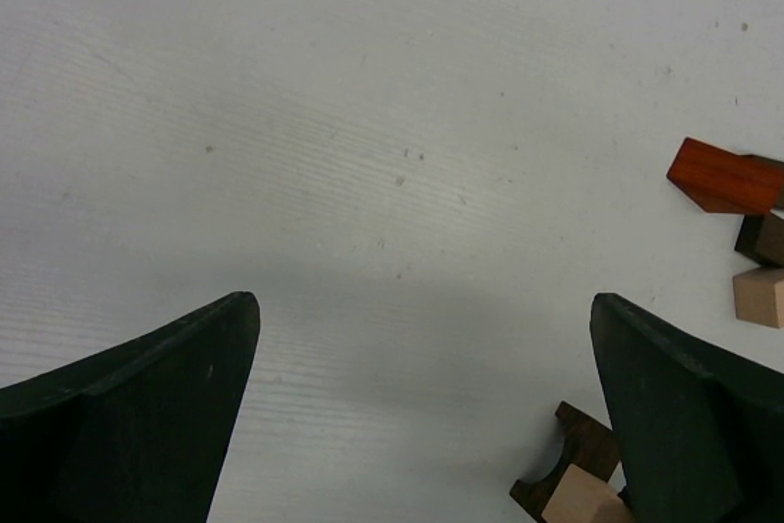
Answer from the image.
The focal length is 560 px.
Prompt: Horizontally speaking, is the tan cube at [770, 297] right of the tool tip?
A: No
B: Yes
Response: B: Yes

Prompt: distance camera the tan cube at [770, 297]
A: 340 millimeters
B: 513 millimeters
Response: A: 340 millimeters

